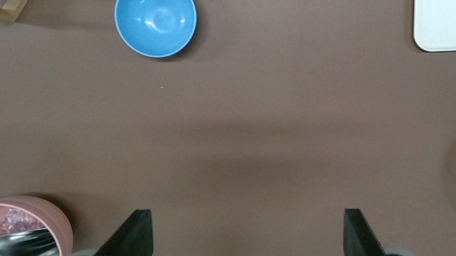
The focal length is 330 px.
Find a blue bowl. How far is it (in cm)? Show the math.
Position in the image: (154, 7)
Edges: (115, 15), (196, 15)
Size in pixels = 196 - 115 = 81 px
Actual size ≈ 13.2 cm
Depth = focal length * actual size / size in pixels = 330 * 13.2 / 81 = 53.8 cm
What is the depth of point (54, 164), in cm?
61.7
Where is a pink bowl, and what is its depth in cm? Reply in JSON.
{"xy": [37, 207], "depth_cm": 55.6}
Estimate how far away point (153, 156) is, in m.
0.619
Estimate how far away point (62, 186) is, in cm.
62.3
